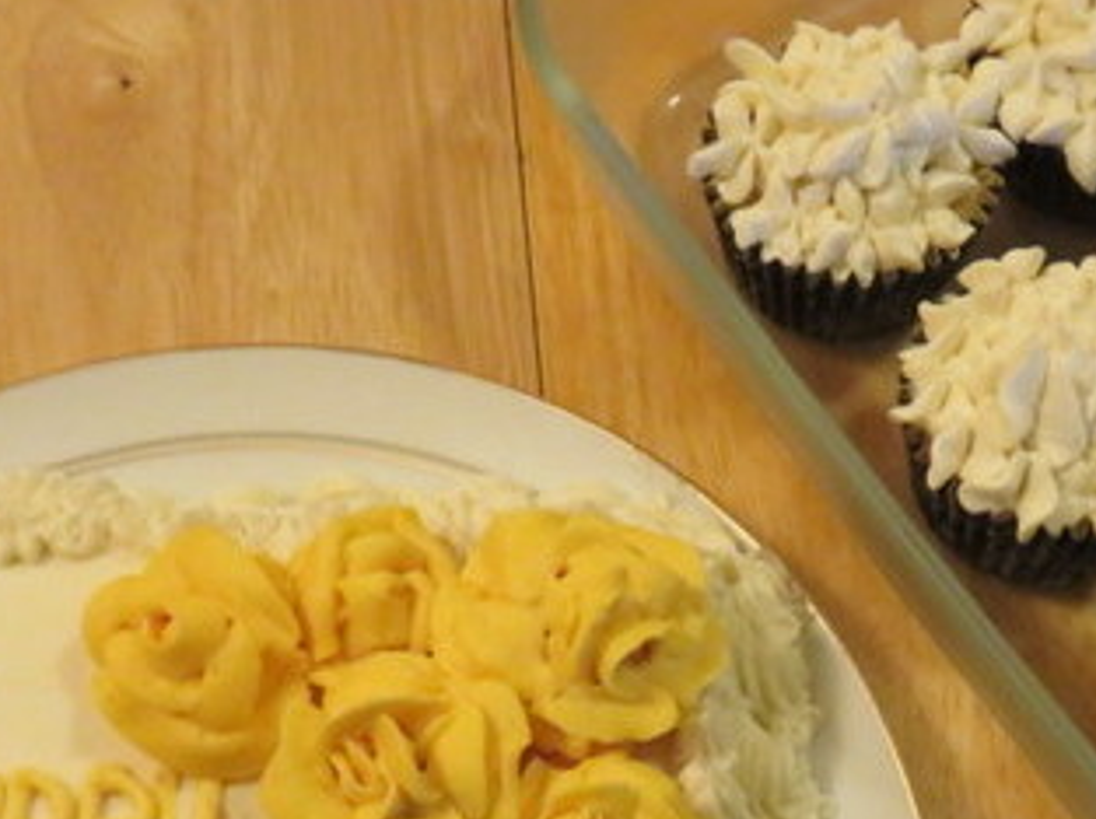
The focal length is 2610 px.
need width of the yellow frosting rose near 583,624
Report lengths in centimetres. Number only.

4.5

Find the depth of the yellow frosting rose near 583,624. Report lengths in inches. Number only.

16.8

